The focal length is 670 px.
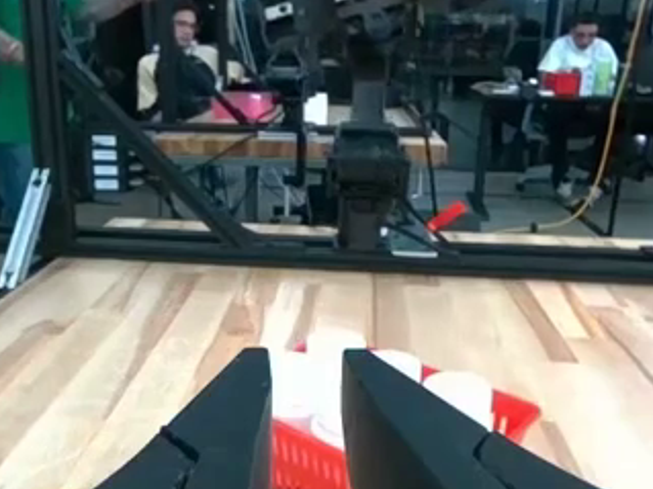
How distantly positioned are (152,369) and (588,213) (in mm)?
3616

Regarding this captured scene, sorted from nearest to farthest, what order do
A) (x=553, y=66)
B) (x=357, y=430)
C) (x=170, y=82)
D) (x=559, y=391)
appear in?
(x=357, y=430)
(x=559, y=391)
(x=170, y=82)
(x=553, y=66)

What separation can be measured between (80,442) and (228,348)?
0.170 m

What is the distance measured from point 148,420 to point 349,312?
0.847 ft

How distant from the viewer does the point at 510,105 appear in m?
3.925

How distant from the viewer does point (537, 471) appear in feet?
0.224

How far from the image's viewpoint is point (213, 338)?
0.576 meters

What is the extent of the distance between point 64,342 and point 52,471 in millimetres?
189

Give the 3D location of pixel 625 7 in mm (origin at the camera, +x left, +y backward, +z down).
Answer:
(-1647, -3939, -1314)

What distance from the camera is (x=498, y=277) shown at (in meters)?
0.763

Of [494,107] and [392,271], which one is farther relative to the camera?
[494,107]

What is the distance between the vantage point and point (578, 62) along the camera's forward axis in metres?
3.664

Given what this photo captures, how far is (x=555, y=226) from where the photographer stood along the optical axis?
3.505m

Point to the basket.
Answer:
[504,416]

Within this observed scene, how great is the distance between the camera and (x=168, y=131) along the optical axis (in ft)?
5.871

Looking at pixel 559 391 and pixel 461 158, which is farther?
pixel 461 158

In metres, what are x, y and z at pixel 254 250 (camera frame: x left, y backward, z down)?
(0.085, -0.774, 0.008)

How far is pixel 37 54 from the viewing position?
0.701 meters
